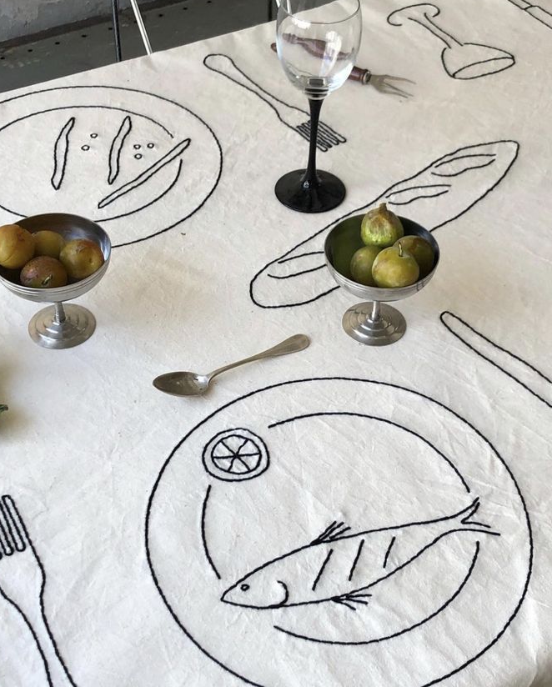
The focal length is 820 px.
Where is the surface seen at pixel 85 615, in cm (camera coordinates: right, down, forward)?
(-16, 23, 70)

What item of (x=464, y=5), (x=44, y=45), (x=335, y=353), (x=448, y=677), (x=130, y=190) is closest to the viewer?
(x=448, y=677)

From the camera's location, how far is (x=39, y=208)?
1.07 metres

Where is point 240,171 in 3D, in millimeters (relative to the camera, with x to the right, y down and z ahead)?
(-50, -241, 1144)

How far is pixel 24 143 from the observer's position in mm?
1162

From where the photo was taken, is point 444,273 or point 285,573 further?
point 444,273

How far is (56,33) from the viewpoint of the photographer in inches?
99.4

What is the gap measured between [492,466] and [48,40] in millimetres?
2179

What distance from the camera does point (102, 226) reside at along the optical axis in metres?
1.06

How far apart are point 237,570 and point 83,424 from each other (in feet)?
0.75

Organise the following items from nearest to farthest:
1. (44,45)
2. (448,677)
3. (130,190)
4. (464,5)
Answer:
(448,677), (130,190), (464,5), (44,45)

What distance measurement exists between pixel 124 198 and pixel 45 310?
0.75 ft

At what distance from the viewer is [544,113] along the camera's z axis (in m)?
1.27

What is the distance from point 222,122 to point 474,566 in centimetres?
76

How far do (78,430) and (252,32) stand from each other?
0.84 metres

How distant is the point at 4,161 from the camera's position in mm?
1133

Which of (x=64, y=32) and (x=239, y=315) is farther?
(x=64, y=32)

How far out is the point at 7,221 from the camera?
1.05 m

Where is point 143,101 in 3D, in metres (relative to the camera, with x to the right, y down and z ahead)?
(-0.20, -0.37, 1.25)

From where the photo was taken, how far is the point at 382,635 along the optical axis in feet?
2.27

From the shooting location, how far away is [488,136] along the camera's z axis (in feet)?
4.00

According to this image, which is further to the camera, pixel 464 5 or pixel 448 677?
pixel 464 5

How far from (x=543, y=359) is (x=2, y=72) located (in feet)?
6.46
